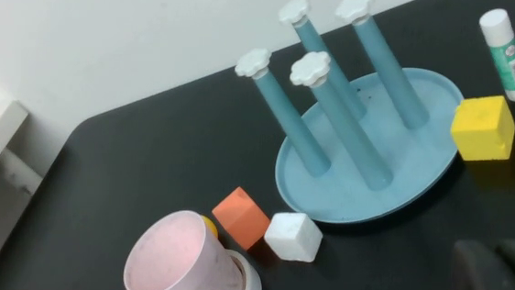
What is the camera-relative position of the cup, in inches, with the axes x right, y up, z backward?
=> (-2.3, -3.7, -16.2)
